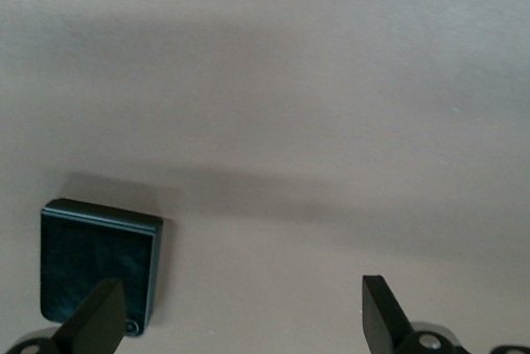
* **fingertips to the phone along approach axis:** 3.3 inches
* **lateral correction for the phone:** left by 3.7 inches
